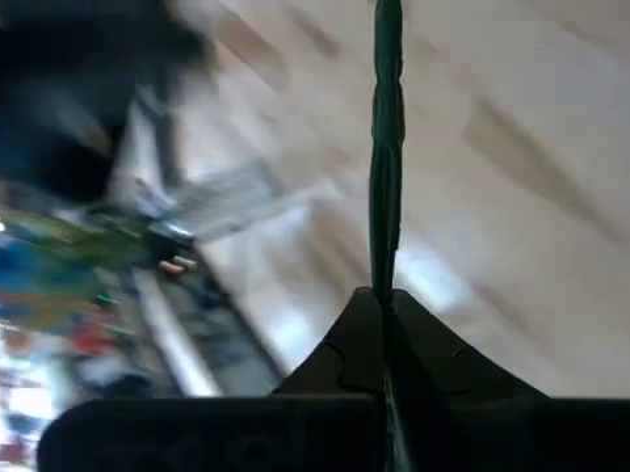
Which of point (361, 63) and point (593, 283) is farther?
point (361, 63)

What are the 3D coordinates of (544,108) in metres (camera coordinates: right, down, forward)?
(0.120, -0.067, 0.213)

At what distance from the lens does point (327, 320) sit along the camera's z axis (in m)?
0.522

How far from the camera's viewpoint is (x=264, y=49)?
1.368ft

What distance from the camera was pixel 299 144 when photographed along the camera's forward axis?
42.8 centimetres

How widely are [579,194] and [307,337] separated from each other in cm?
43.9

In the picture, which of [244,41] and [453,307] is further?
[244,41]

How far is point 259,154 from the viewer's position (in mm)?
508

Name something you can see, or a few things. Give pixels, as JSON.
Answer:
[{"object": "green stem", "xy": [386, 144]}]

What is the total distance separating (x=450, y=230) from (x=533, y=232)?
0.065 meters

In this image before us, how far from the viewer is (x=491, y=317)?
0.972ft

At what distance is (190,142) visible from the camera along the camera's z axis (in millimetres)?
699

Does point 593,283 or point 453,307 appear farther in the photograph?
point 453,307

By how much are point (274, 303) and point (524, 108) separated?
0.490 m

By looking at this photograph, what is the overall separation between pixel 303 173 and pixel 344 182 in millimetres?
67

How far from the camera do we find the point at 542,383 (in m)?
0.278

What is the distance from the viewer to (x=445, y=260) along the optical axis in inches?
12.42

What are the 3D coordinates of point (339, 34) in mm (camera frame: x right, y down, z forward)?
(19, -153, 323)
